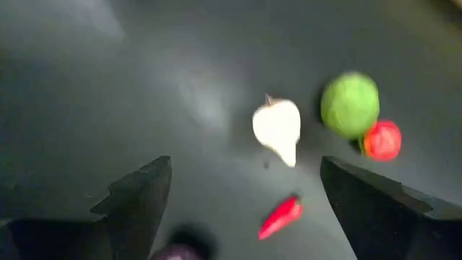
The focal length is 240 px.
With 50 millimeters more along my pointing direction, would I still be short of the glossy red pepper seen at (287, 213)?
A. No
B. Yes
B.

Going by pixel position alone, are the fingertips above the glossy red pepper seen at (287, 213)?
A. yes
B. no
A.

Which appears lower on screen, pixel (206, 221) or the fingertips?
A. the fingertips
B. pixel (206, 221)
B.

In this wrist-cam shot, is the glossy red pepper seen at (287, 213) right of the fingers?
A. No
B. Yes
B.

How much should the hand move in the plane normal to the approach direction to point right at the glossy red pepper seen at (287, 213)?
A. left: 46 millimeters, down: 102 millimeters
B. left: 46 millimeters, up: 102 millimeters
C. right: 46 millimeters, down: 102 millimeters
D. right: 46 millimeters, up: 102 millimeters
C.

